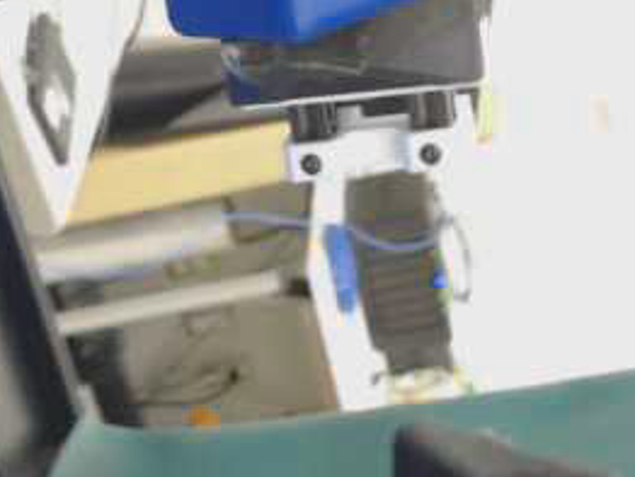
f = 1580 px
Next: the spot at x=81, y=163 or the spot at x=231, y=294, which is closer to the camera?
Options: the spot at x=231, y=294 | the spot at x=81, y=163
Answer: the spot at x=81, y=163
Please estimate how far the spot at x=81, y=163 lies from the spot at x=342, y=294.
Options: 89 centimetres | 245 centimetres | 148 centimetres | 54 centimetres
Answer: 148 centimetres
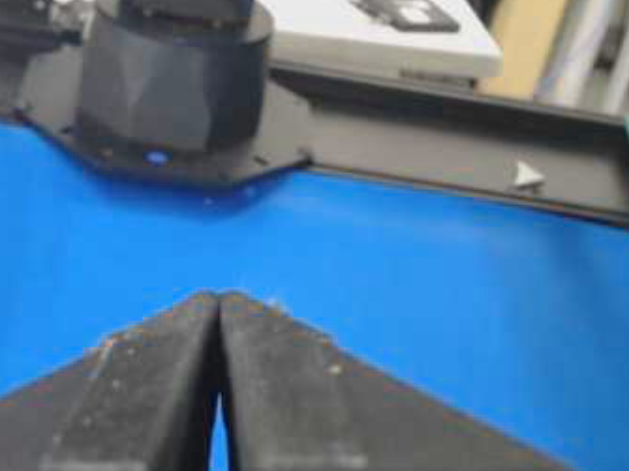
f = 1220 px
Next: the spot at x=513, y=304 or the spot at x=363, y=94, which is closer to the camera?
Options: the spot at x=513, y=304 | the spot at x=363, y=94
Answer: the spot at x=513, y=304
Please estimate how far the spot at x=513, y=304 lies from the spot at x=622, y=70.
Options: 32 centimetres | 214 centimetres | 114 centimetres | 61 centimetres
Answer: 214 centimetres
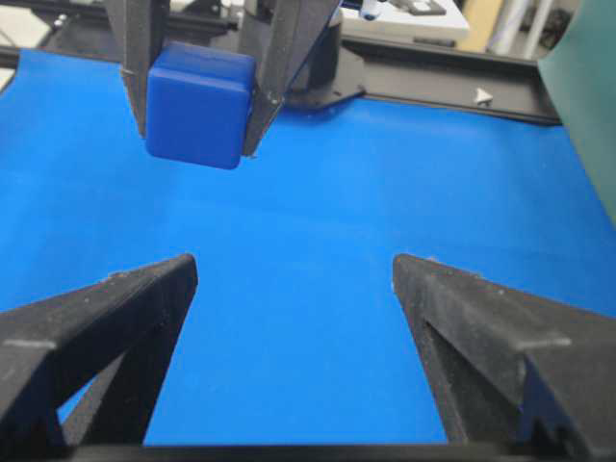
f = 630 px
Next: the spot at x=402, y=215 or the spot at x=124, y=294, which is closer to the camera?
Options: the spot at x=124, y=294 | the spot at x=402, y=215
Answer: the spot at x=124, y=294
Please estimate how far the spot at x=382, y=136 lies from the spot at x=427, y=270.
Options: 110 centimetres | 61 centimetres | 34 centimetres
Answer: 61 centimetres
